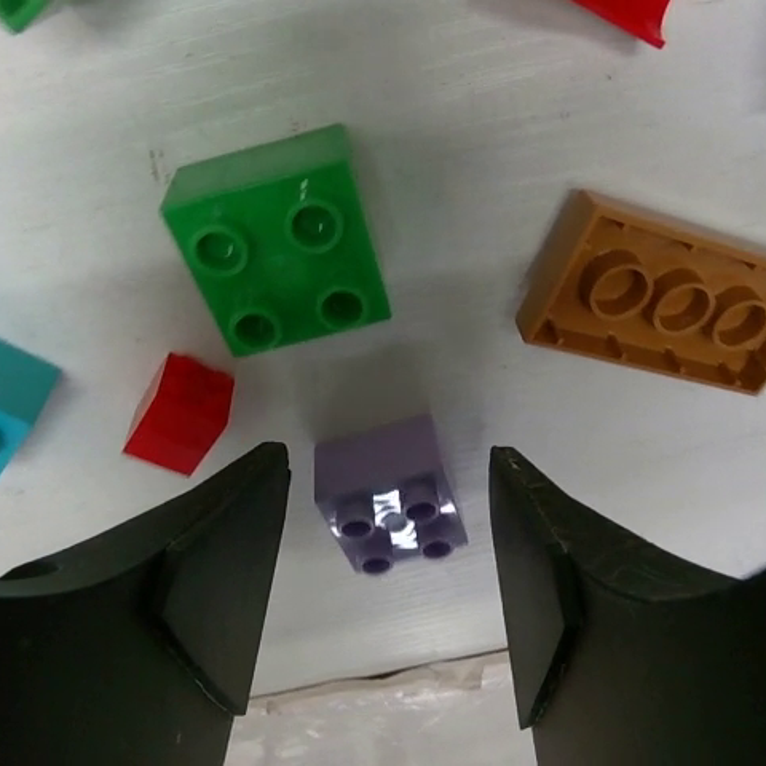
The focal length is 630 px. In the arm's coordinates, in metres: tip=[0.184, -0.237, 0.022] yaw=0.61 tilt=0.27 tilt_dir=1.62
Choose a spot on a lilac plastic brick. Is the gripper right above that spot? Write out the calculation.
Lilac plastic brick: at (382, 493)
Going straight down, the gripper lands at: (385, 459)
Error right in the image ≈ -0.003 m
Error up in the image ≈ -0.002 m
Image right, in the arm's axes = (cos(yaw), sin(yaw)) = (cos(0.61), sin(0.61)) = (0.820, 0.573)
Image up, in the arm's axes = (-sin(yaw), cos(yaw)) = (-0.573, 0.820)
Move = error right × image right + error up × image up = -0.003 × (0.820, 0.573) + (-0.002) × (-0.573, 0.820) = (-0.001, -0.003) m
Goal = tip + move = (0.184, -0.237) + (-0.001, -0.003) = (0.183, -0.240) m
Distance to move = √((-0.001)² + (-0.003)²) = 0.003 m
Lined up (within 0.02 m)? 0.003 < 0.02, so yes
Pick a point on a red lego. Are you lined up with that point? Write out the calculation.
Red lego: at (181, 422)
Going straight down, the gripper lands at: (385, 459)
Error right in the image ≈ -0.043 m
Error up in the image ≈ 0.018 m
Image right, in the arm's axes = (cos(yaw), sin(yaw)) = (cos(0.61), sin(0.61)) = (0.820, 0.573)
Image up, in the arm's axes = (-sin(yaw), cos(yaw)) = (-0.573, 0.820)
Move = error right × image right + error up × image up = -0.043 × (0.820, 0.573) + 0.018 × (-0.573, 0.820) = (-0.046, -0.010) m
Goal = tip + move = (0.184, -0.237) + (-0.046, -0.010) = (0.138, -0.247) m
Distance to move = √((-0.046)² + (-0.010)²) = 0.047 m
Lined up (within 0.02 m)? 0.047 ≥ 0.02, so no
